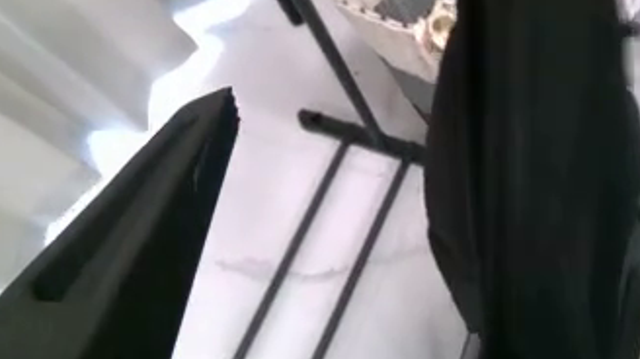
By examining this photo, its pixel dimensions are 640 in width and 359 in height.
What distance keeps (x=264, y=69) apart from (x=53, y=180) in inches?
19.19

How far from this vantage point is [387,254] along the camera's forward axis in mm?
1252

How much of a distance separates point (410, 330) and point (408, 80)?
46.4 cm

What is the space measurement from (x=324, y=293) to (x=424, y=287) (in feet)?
0.630

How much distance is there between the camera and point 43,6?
1.167 meters

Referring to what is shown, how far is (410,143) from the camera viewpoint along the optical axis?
1297 millimetres

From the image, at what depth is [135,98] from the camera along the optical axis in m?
1.416

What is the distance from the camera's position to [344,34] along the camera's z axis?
1.486m

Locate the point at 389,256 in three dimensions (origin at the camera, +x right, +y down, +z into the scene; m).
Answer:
(0.137, 0.149, 1.249)

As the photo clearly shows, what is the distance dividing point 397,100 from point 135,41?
55.3 cm

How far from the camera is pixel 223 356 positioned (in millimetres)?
1262

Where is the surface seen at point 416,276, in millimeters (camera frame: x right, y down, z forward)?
(186, 184, 1218)

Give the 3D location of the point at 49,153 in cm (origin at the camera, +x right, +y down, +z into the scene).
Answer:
(-50.3, -5.4, 129.9)

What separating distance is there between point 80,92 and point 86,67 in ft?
0.175

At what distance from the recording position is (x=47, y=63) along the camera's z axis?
4.007 ft

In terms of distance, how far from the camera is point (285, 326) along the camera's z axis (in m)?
1.253

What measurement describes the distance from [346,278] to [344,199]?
16.2 cm

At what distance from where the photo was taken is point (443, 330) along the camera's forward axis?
1.165m
